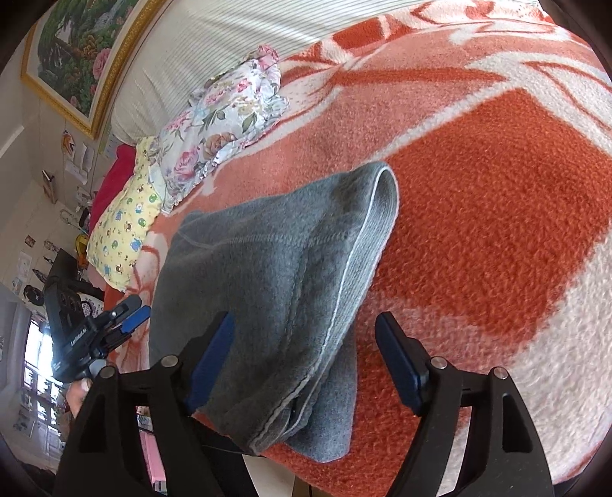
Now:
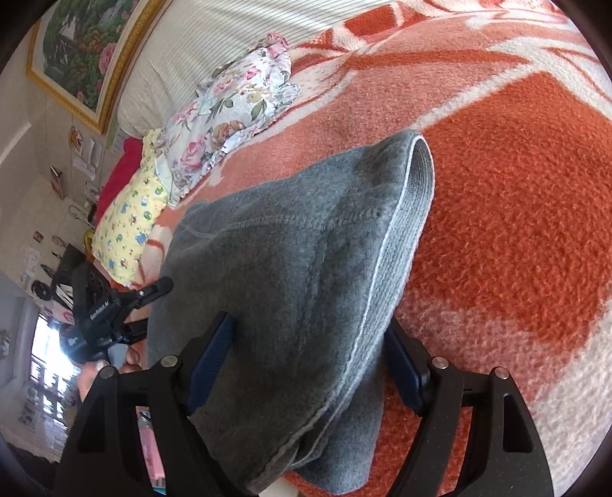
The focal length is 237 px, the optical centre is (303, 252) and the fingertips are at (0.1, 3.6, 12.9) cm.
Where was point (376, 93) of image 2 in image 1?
[358, 112]
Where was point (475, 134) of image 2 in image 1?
[442, 156]
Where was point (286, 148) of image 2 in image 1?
[275, 162]
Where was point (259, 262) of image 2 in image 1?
[255, 272]
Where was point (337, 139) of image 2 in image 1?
[322, 156]
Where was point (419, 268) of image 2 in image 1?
[386, 274]
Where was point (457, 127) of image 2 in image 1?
[427, 148]
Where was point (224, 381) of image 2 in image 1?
[227, 371]
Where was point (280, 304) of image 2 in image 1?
[272, 305]
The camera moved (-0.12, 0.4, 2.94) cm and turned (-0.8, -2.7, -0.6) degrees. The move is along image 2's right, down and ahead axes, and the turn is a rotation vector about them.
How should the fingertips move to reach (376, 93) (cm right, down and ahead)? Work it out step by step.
In image 1: (358, 112)
Lens distortion: too large to triangulate
Estimated depth ≈ 21.4 cm
Right of the camera ≈ 8.2 cm
Down from the camera ≈ -18.1 cm
Offset = (right, down, depth) − fingertips = (8.2, -18.1, 21.4) − (0.1, 3.6, 12.9) = (8.1, -21.7, 8.5) cm
Would the fingertips close on that exact spot? no
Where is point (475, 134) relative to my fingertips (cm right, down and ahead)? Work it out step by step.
In image 1: (442, 156)
Lens distortion: too large to triangulate
Estimated depth ≈ 11.4 cm
Right of the camera ≈ 11.7 cm
Down from the camera ≈ -8.1 cm
Offset = (right, down, depth) − fingertips = (11.7, -8.1, 11.4) − (0.1, 3.6, 12.9) = (11.6, -11.7, -1.5) cm
Would the fingertips close on that exact spot? no
